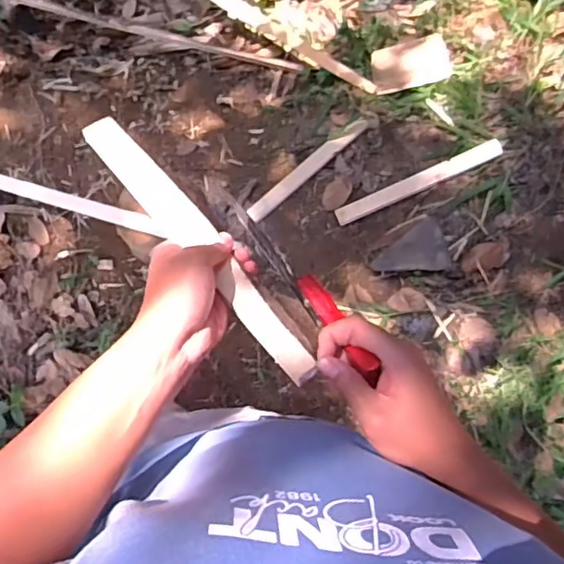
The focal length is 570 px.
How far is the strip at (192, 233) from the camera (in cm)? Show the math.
Edges: (94, 122), (314, 374)
Real size ≈ 33.2 cm
Size in pixels = √((314 − 94)² + (374 − 122)²) = 335 px
Depth = focal length × real size / size in pixels = 570 × 33.2 / 335 = 56.5 cm
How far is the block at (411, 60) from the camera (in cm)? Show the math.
Edges: (372, 76), (449, 54)
Real size ≈ 20.7 cm
Size in pixels = √((449 − 372)² + (76 − 54)²) = 80 px
Depth = focal length × real size / size in pixels = 570 × 20.7 / 80 = 147.5 cm
